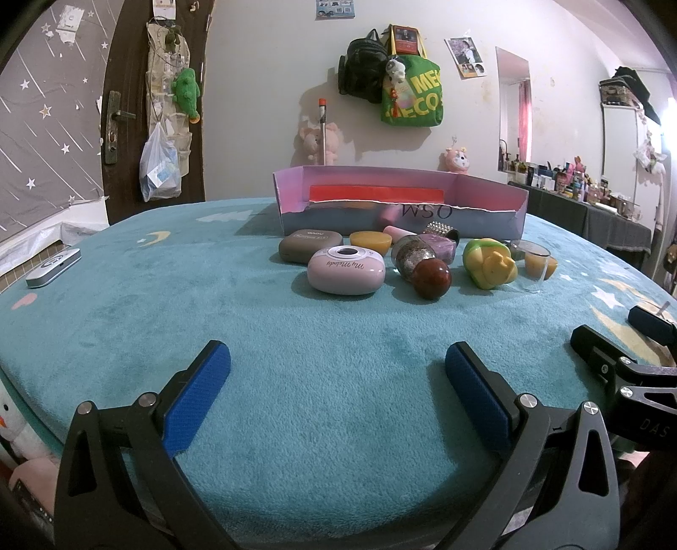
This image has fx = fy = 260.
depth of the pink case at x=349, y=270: 15.7 cm
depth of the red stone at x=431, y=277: 15.3 cm
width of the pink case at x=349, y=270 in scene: 4.9 cm
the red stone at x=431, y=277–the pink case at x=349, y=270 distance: 5.1 cm
